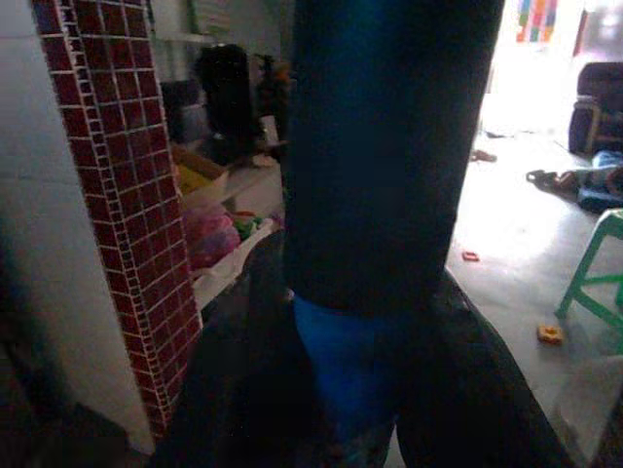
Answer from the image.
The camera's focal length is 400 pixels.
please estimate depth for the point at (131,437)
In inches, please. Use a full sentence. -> From the viewpoint of this photo, the point at (131,437) is 38.5 in away.
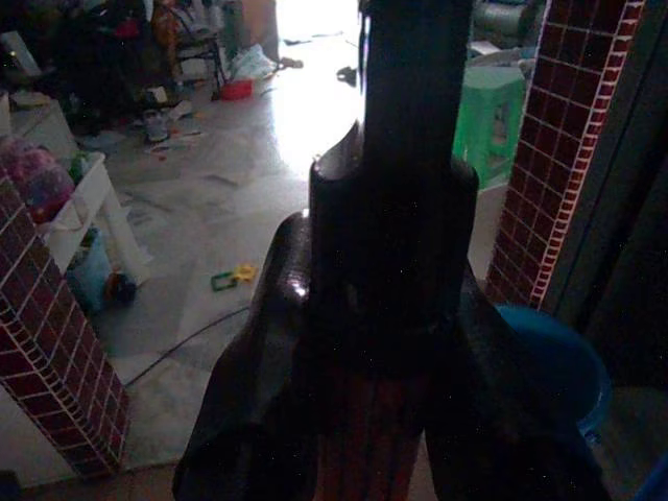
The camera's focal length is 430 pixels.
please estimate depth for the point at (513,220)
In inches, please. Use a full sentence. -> From the viewpoint of this photo, the point at (513,220) is 34.3 in away.
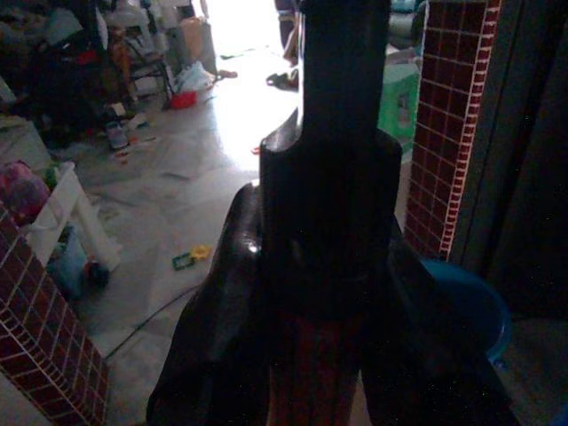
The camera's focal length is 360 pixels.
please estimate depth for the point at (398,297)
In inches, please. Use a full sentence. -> From the viewpoint of this photo, the point at (398,297) is 2.4 in away.
